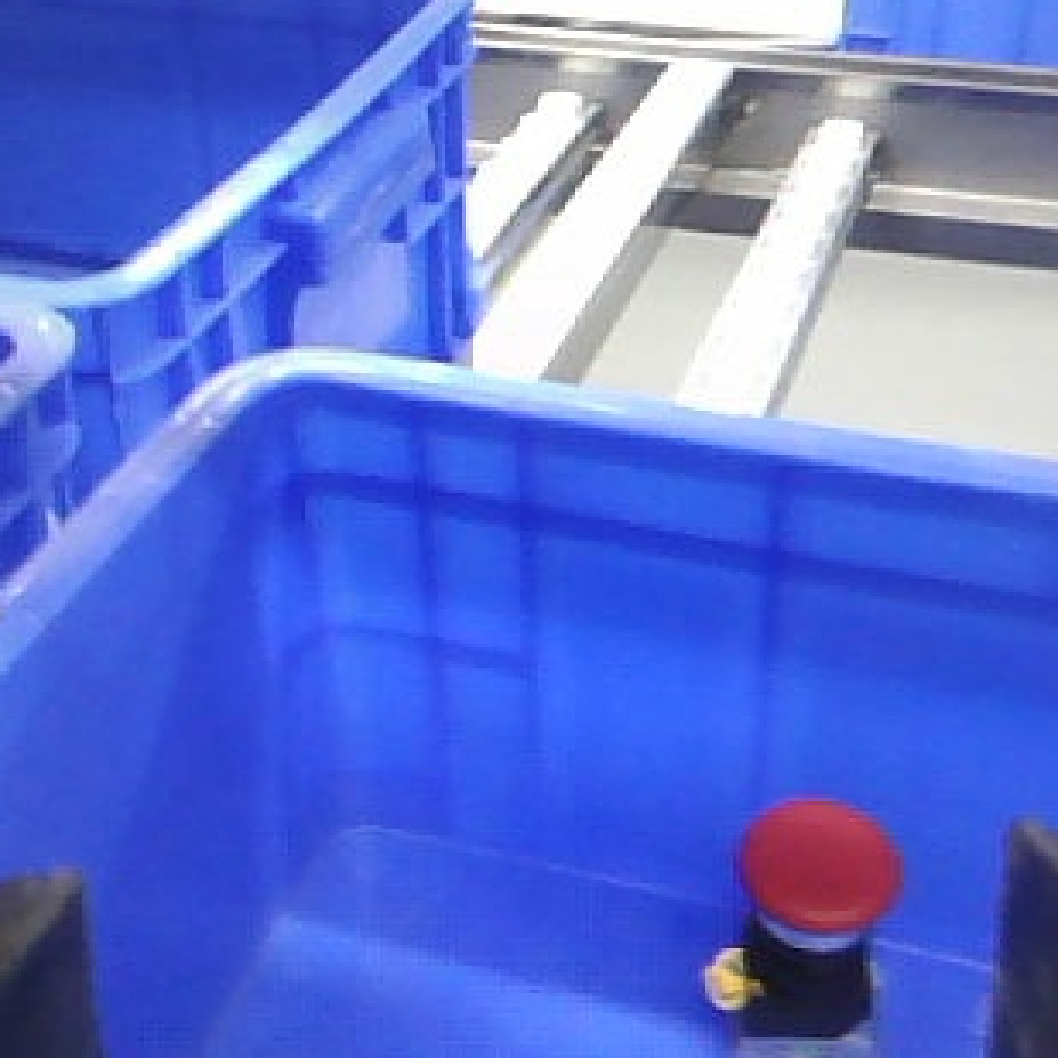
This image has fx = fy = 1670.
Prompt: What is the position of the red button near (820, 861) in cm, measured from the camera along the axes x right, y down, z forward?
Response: (6.6, 7.9, 38.8)

